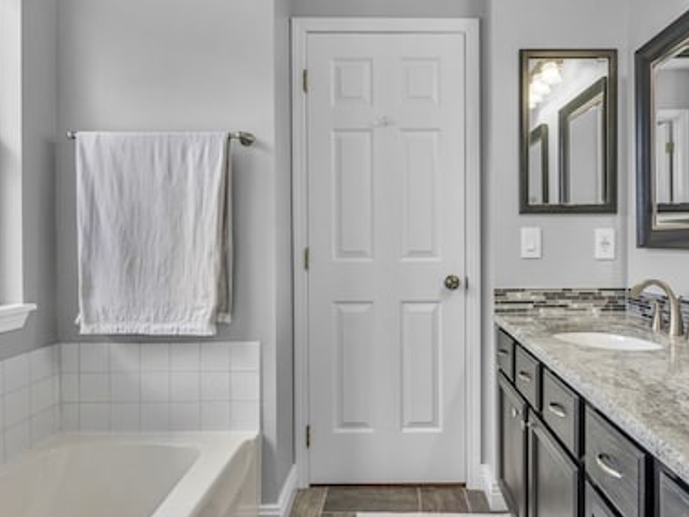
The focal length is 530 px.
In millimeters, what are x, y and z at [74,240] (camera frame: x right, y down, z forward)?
(-1028, -72, 2178)

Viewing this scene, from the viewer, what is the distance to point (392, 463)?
2480mm

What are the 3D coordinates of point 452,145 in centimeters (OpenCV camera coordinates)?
(50, -52, 239)

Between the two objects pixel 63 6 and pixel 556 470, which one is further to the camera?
pixel 63 6

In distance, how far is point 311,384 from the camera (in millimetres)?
2480

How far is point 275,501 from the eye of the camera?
216 centimetres

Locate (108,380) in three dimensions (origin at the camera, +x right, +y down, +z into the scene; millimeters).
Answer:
(-894, 472, 2167)

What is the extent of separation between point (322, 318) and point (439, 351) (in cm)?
56

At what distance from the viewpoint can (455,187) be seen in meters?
2.40

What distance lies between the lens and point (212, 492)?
163 centimetres

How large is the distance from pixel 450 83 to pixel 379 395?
1481 mm

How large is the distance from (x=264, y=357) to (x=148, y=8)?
142cm

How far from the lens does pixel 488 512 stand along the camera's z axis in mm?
2217

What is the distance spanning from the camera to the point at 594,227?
7.06 ft

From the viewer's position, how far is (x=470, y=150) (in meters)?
2.38

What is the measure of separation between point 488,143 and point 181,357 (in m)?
1.55

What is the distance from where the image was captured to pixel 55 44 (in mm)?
2150

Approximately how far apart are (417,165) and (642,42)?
1.04 meters

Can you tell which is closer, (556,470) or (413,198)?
(556,470)

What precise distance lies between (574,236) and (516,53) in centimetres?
81

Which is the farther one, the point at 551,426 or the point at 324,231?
the point at 324,231
